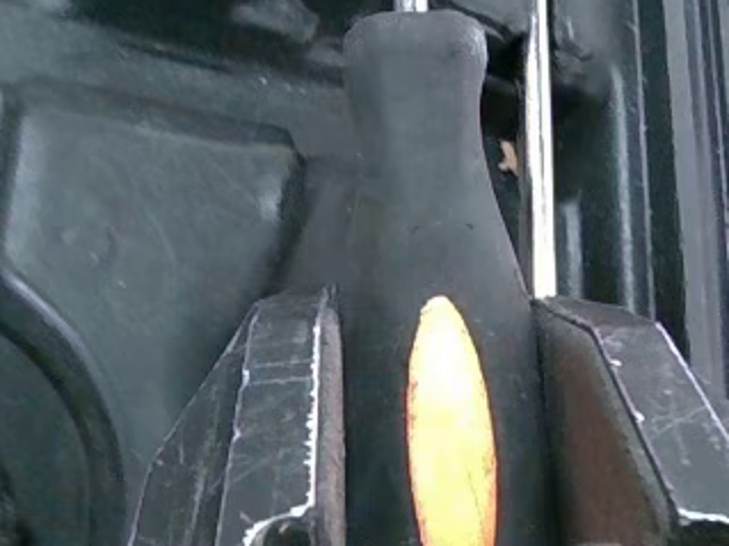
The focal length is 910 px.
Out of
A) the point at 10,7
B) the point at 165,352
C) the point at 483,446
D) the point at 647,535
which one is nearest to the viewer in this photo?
the point at 647,535

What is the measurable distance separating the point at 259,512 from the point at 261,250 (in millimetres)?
54

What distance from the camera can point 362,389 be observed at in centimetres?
8.5

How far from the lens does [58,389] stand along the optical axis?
10.1 cm

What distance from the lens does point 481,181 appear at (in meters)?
0.095

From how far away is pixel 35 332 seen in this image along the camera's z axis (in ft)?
0.329

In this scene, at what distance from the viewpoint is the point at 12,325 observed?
0.330 ft

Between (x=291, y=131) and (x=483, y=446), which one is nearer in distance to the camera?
(x=483, y=446)

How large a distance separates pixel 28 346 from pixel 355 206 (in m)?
0.040

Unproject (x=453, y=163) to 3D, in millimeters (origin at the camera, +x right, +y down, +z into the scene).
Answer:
(9, -11, 93)

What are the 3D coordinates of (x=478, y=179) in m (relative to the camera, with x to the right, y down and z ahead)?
(0.012, -0.010, 0.094)

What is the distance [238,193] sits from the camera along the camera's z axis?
111 millimetres

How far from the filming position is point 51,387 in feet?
0.332

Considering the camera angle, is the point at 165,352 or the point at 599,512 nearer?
the point at 599,512

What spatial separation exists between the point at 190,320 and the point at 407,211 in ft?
0.100

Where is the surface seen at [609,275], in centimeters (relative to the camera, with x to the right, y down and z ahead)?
(3.7, 0.0, 13.6)

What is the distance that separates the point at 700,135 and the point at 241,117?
2.84 inches

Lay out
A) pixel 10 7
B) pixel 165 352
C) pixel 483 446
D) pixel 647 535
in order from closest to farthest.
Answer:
1. pixel 647 535
2. pixel 483 446
3. pixel 165 352
4. pixel 10 7

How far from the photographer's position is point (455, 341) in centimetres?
8.6

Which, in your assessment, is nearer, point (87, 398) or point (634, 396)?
point (634, 396)

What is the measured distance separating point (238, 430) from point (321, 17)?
7.9cm

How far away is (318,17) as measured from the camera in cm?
13.2

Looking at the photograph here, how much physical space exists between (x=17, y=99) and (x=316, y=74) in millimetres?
43
